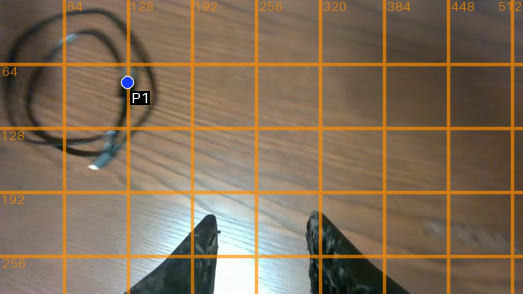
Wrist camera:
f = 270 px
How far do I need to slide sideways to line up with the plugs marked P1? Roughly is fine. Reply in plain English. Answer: Roughly 6 inches left for the plugs marked P1.
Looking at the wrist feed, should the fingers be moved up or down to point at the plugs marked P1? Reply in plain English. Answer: I'd say up.
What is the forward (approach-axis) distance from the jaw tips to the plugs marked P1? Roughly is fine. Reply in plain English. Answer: That'd be 8 inches.
